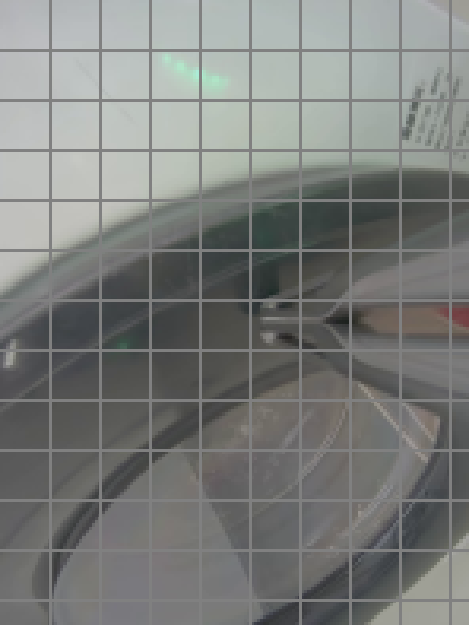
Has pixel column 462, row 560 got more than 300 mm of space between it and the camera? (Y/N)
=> Y
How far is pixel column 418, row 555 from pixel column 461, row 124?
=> 345 mm
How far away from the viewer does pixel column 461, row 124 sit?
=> 147 mm
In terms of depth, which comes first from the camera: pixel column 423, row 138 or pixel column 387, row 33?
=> Pixel column 387, row 33
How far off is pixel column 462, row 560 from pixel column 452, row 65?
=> 721 mm
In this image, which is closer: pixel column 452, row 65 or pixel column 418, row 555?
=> Pixel column 452, row 65
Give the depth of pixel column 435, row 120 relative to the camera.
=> 142 mm
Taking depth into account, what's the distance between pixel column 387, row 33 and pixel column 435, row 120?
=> 42 mm
